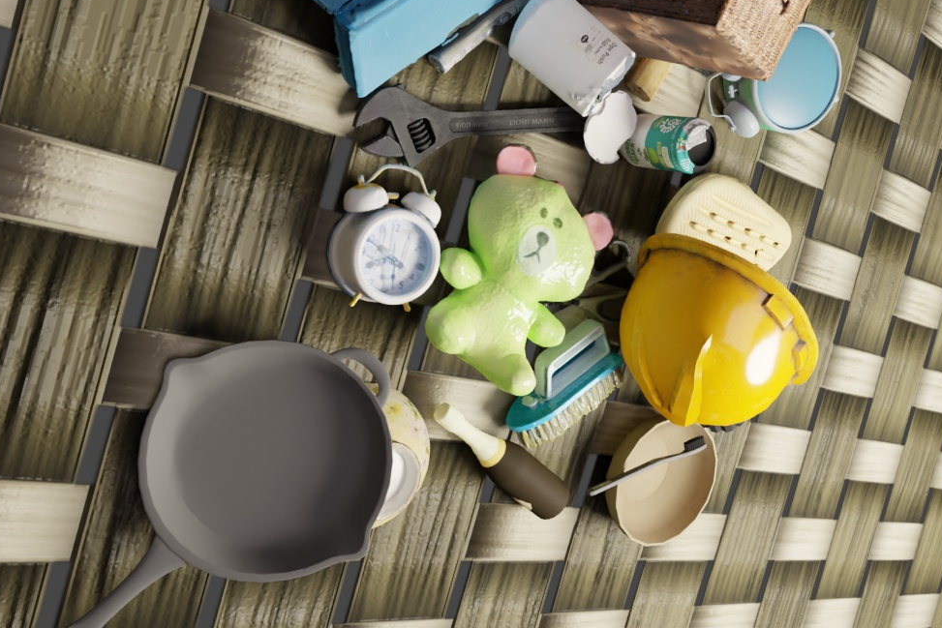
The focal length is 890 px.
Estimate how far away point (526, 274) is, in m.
0.77
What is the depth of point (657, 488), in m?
0.99
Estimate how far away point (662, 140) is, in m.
0.87
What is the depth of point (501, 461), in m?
0.86
